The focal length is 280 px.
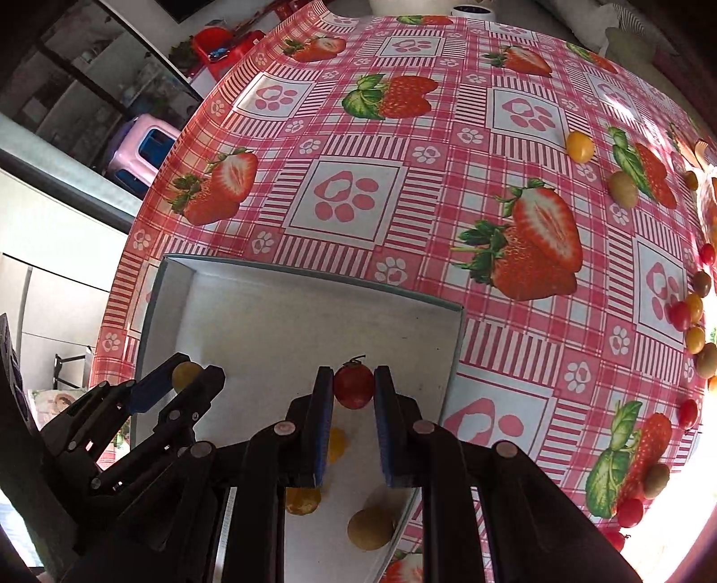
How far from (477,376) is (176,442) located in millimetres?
157

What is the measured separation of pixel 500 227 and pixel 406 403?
121 mm

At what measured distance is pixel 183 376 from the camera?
5.74 inches

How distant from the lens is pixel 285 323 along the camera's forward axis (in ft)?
0.552

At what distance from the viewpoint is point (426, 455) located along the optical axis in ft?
0.219

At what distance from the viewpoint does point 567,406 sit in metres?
0.113

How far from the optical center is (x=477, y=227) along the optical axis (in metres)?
0.150

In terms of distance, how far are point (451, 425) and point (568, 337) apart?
0.278ft

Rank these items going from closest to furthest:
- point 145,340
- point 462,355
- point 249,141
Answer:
1. point 462,355
2. point 145,340
3. point 249,141

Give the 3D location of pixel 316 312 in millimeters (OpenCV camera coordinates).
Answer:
(-21, 4, 164)

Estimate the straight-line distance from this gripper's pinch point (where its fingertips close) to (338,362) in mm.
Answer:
26

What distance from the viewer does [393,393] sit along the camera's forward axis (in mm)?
96

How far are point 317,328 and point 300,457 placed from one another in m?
0.098

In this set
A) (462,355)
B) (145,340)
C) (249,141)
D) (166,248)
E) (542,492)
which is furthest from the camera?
(249,141)

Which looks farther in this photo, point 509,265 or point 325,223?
point 325,223

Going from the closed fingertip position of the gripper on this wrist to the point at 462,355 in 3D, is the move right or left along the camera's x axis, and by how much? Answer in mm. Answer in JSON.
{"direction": "right", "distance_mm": 59}

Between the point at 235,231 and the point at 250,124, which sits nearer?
the point at 235,231

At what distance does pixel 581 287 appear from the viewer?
12.3 cm

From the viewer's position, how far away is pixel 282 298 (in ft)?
0.566

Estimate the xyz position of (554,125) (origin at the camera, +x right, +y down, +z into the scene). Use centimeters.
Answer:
(16.8, -15.0, 14.4)

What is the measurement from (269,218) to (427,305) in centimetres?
13.8

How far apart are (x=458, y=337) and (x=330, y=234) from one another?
0.355 ft

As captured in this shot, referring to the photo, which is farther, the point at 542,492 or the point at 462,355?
the point at 462,355

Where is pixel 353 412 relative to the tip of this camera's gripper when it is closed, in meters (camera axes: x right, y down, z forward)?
(0.000, 0.022, 0.015)

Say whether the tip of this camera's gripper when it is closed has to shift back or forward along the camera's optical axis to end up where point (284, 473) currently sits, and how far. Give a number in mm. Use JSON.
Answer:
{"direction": "back", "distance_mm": 67}

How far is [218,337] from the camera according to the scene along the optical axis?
18.2 centimetres

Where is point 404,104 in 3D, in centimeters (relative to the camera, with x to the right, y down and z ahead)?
(4.6, -17.3, 18.7)
